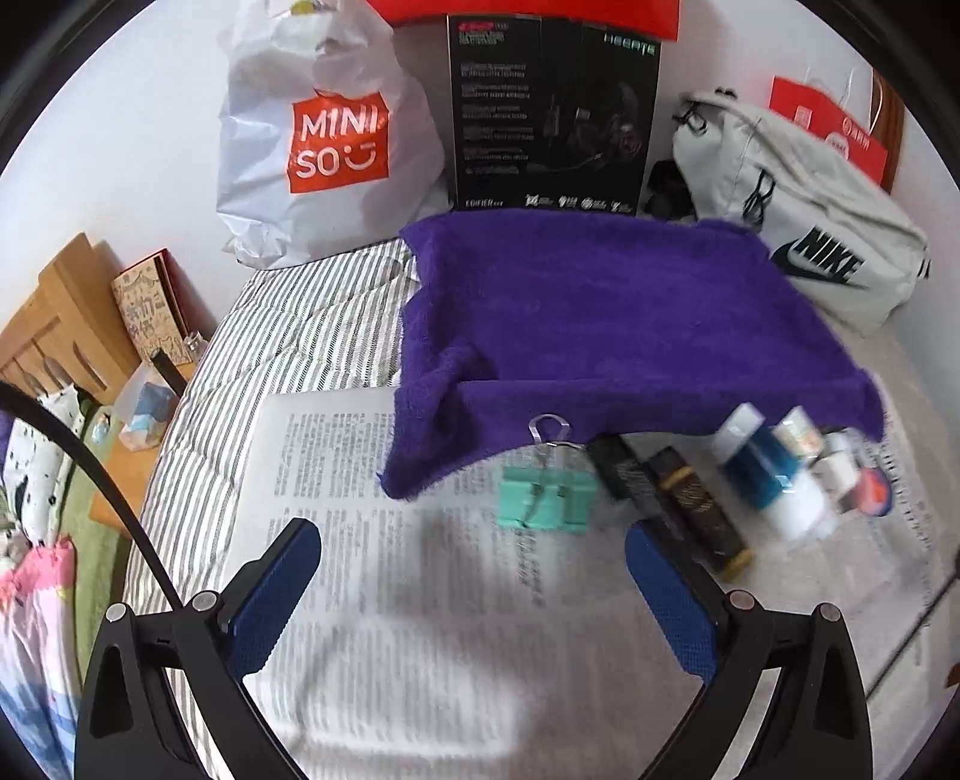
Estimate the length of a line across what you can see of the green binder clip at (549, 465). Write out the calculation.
Actual span ≈ 5.4 cm
Endpoints: (544, 529), (554, 415)
Span in the image = √((554 − 544)² + (529 − 415)²) = 114 px
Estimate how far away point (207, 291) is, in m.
0.487
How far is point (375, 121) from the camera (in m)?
0.206
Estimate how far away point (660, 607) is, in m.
0.081
